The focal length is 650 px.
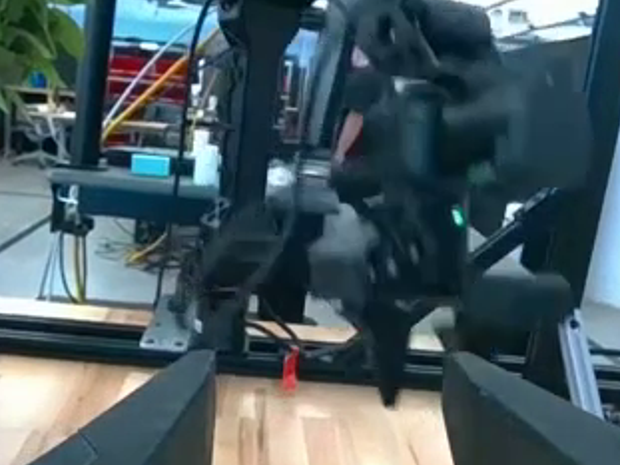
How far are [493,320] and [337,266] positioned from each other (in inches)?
4.25

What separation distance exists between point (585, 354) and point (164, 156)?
0.713m

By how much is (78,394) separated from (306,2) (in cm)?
42.7

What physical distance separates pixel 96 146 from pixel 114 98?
0.122m

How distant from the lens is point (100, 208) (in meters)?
1.011

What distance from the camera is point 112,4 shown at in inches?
40.05

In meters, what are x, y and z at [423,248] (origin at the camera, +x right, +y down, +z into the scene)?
(0.069, 0.010, 0.403)

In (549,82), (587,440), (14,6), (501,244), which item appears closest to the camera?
(587,440)

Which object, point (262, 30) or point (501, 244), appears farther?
point (501, 244)

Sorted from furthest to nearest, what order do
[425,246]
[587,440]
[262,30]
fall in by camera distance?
[262,30] > [425,246] > [587,440]

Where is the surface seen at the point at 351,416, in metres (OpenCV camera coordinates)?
(0.040, 0.177, 0.618)

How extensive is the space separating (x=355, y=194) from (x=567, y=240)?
345 mm

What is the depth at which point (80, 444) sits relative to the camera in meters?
0.069

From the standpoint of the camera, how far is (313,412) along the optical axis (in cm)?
61.7

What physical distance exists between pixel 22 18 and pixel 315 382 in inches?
17.40

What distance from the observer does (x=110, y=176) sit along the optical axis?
100.8 cm

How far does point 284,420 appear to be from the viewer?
59.5cm

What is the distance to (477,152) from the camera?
1.231ft

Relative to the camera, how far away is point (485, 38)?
0.425 metres

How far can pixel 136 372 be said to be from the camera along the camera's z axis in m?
0.652

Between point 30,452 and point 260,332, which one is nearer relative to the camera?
point 30,452

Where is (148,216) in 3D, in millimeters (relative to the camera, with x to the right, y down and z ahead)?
(-253, -24, 997)

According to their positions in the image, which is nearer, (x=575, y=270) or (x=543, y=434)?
(x=543, y=434)
